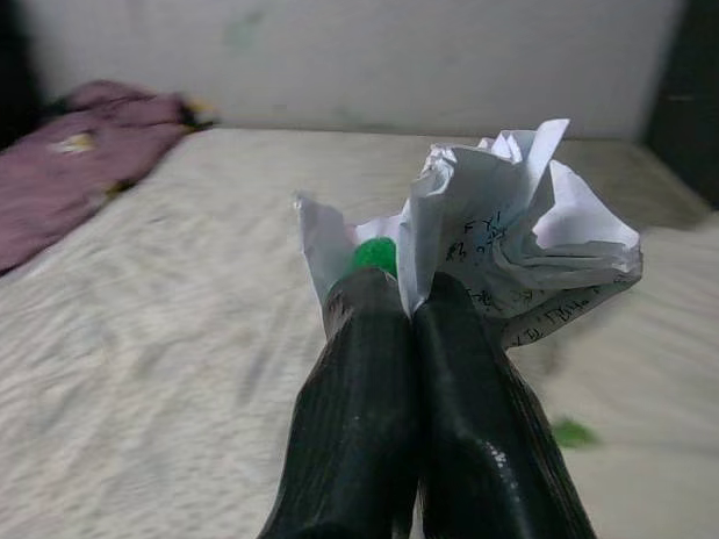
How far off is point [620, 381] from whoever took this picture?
It's roughly 16.5 in from the lens.
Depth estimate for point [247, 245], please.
Estimated at 34.2 in.
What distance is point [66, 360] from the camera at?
I'd estimate 25.1 in.
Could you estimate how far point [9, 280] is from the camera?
Approximately 31.6 in.
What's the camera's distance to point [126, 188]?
Roughly 42.6 in from the viewpoint.
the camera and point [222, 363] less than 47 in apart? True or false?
True
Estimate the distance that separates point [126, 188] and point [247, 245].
roughly 16.5 in
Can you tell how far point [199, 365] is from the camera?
It's roughly 24.6 in from the lens.
